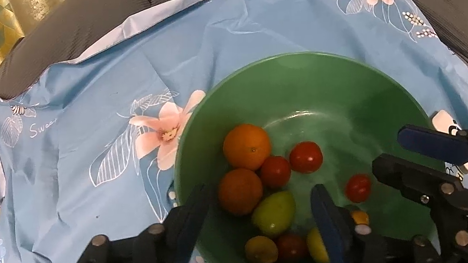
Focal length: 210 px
1. Poking the green bowl @ [334, 102] so it moves away from the image's vertical centre line: right or left side? Format: JSON
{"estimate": "left"}
2. Sharing only one half of the picture, left or right, which half would mostly leave out the red tomato @ [306, 156]? Format: JSON
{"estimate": "left"}
3. Would the NumPy slice img[:, :img.shape[1] // 2] include the part of the green bowl @ [334, 102]? Format: JSON
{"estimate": "no"}
